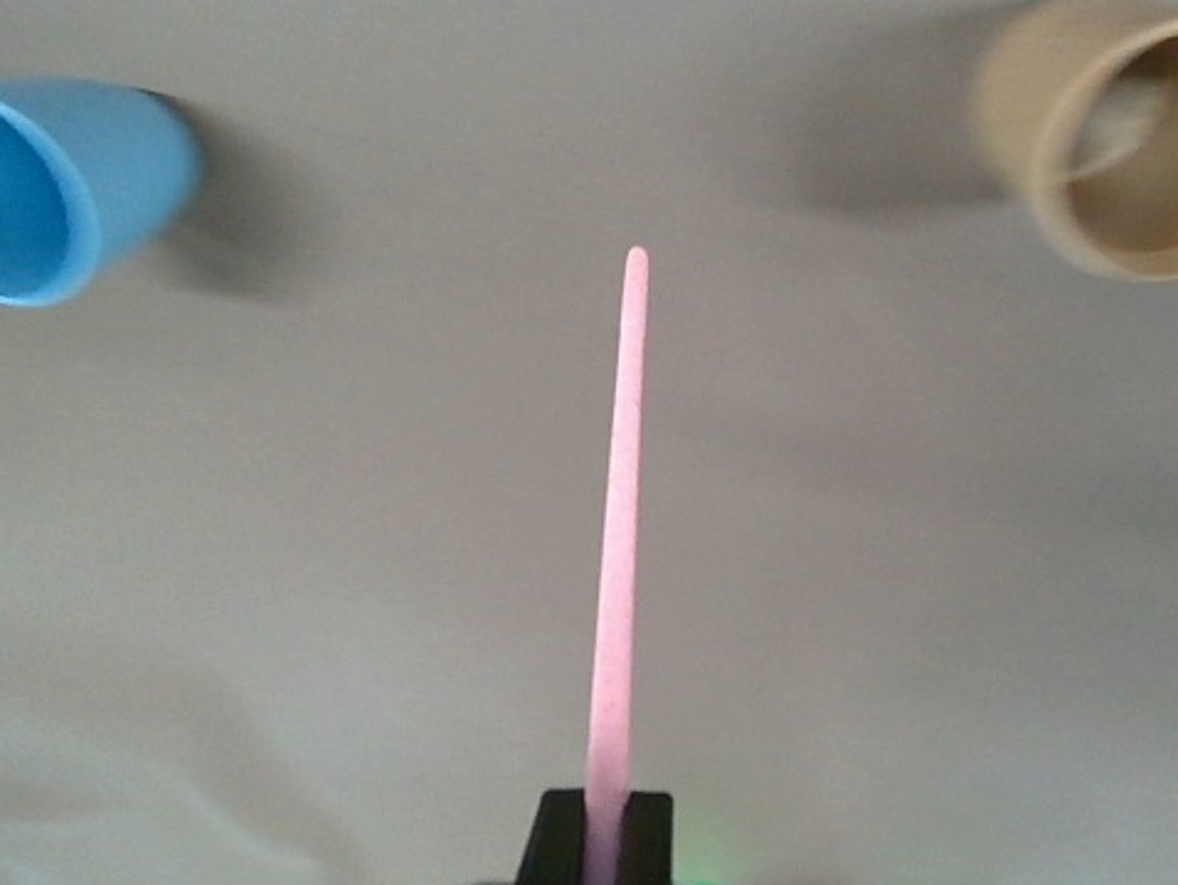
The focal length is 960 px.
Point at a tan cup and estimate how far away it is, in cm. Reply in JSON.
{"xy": [1164, 131], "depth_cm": 38.3}
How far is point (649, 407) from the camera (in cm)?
48.5
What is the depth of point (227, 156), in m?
0.436
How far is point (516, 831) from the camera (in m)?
0.657
